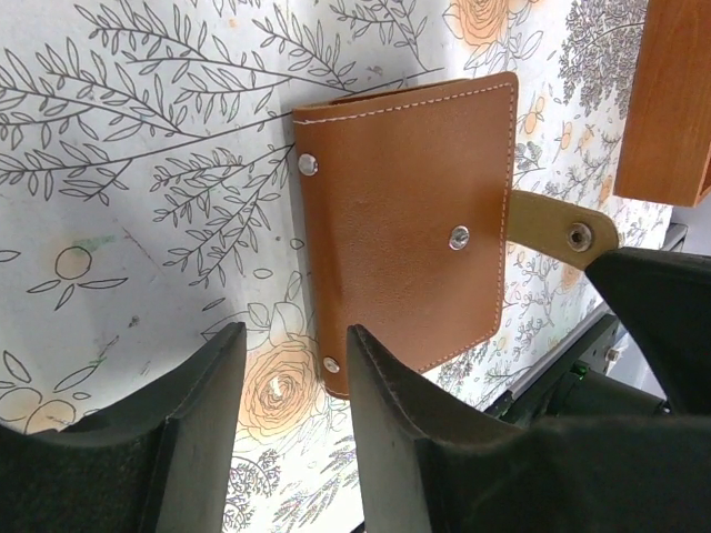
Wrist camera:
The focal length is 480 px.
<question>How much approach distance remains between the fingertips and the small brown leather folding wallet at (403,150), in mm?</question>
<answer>41 millimeters.</answer>
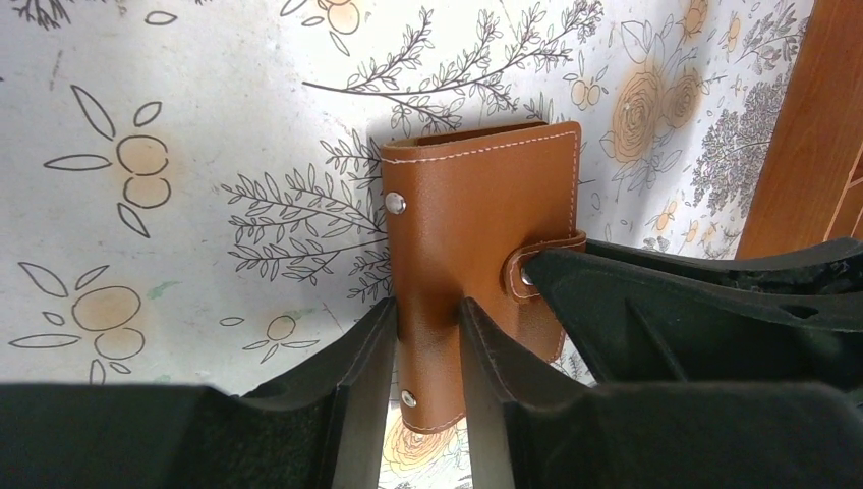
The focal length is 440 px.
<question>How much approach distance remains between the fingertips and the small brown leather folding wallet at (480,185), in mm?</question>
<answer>21 millimeters.</answer>
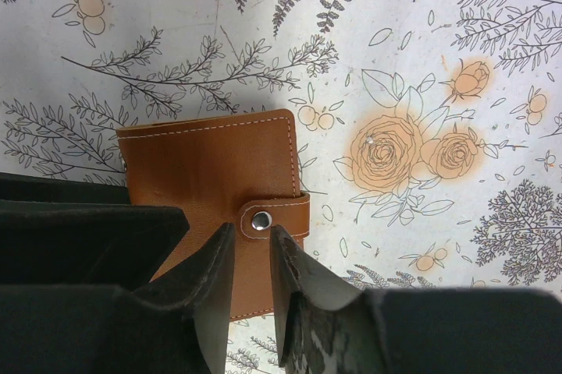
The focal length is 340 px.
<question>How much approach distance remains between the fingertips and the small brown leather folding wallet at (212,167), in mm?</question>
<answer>21 millimeters.</answer>
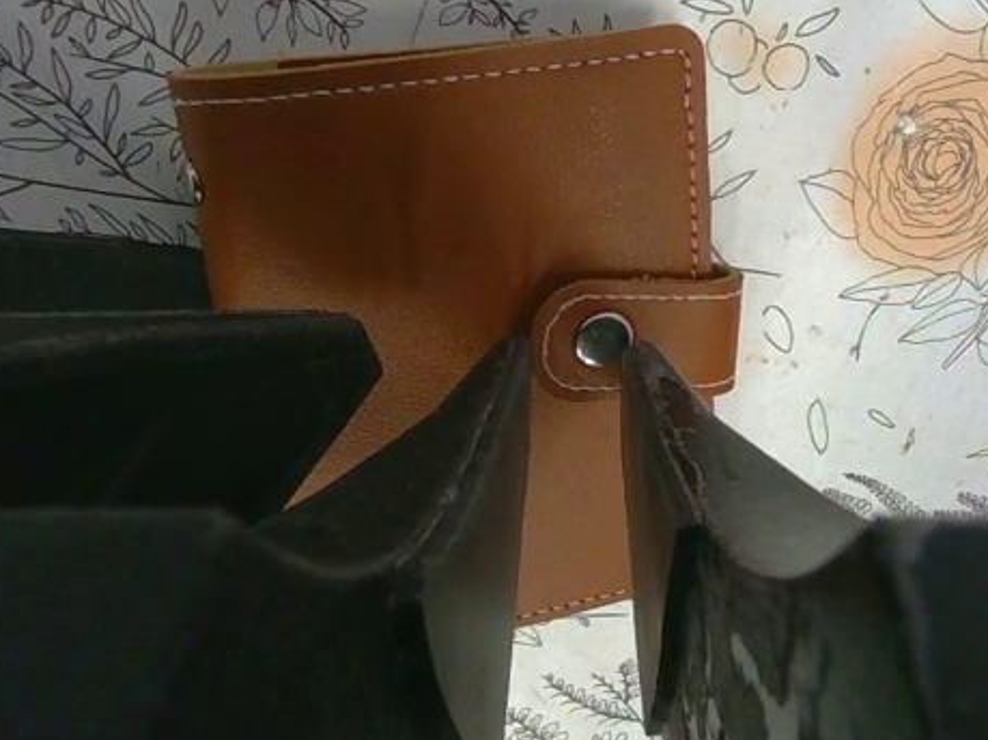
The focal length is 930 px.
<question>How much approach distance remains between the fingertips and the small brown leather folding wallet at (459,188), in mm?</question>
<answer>14 millimeters.</answer>
